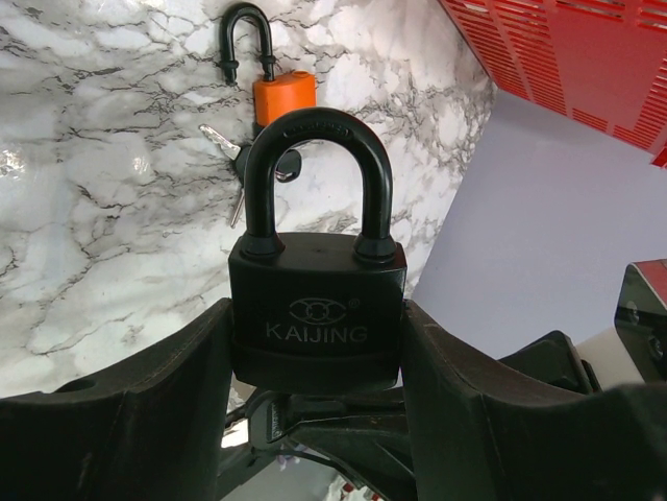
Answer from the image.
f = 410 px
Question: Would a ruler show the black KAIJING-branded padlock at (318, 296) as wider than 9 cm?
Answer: nope

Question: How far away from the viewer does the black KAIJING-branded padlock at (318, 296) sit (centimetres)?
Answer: 11.8 cm

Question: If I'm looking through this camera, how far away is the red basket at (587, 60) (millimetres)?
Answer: 316 mm

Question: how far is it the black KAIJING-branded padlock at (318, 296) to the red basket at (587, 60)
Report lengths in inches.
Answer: 12.9 in

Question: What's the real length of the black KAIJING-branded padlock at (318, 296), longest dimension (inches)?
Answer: 3.3 in

